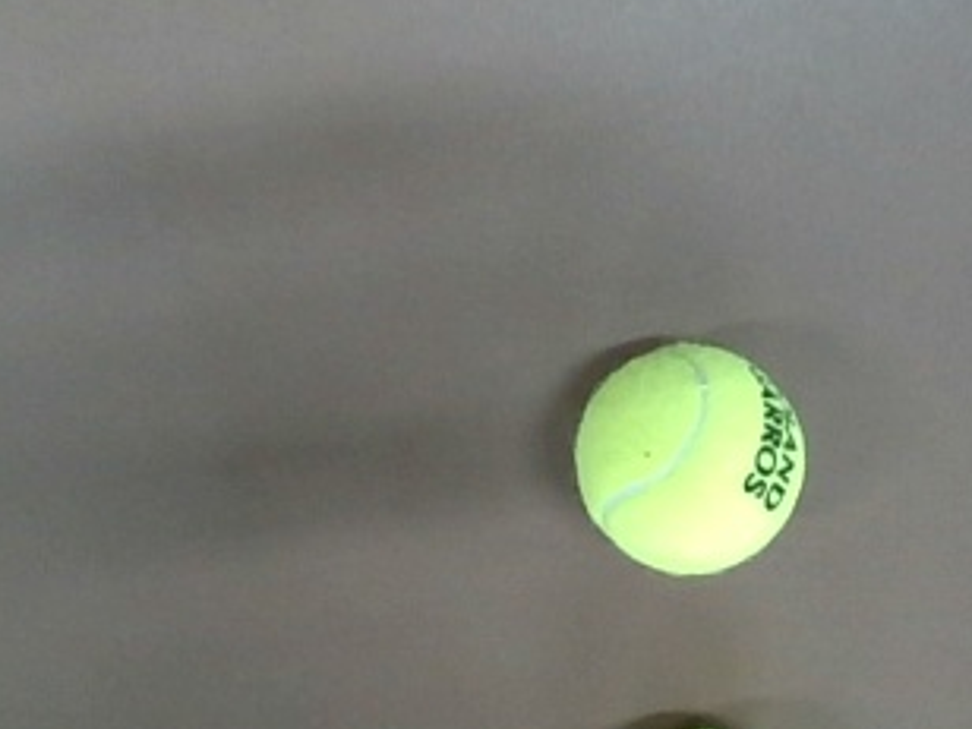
Question: the tennis ball seen at (689, 449) broader than 4 centimeters
Write 1 for yes and 0 for no.
Answer: 1

Question: Find the depth of the tennis ball seen at (689, 449). I need it in cm.
Answer: Around 33.7 centimeters.

